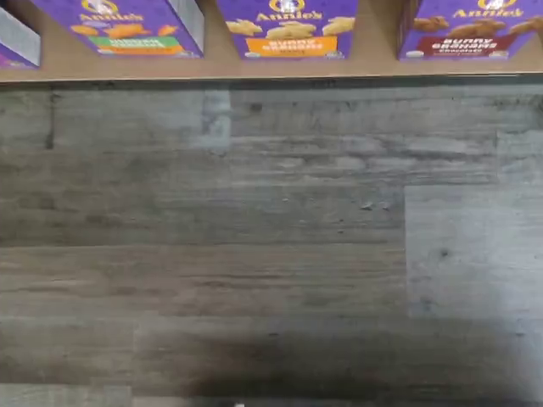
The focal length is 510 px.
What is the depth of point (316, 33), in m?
0.569
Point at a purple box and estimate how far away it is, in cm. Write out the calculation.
Position in the image: (276, 29)
Edges: (228, 29), (353, 29)
Size in pixels = 353 - 228 = 125 px
Physical size ≈ 13.6 cm
Distance = focal length × physical size / size in pixels = 510 × 13.6 / 125 = 55.5 cm
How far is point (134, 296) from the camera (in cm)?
73.7
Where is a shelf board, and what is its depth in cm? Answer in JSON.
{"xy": [69, 61], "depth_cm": 68.9}
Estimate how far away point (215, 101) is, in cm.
74.2
